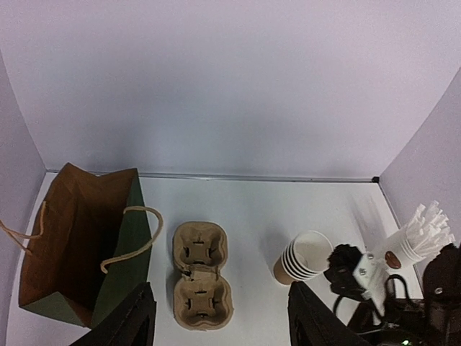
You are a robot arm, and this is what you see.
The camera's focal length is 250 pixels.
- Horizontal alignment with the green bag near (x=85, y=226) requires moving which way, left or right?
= left
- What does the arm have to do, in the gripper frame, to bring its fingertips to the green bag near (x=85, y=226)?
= left 24.1 cm, down 16.2 cm and forward 23.1 cm
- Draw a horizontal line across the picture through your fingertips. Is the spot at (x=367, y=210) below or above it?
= above
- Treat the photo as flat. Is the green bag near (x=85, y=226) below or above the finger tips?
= above
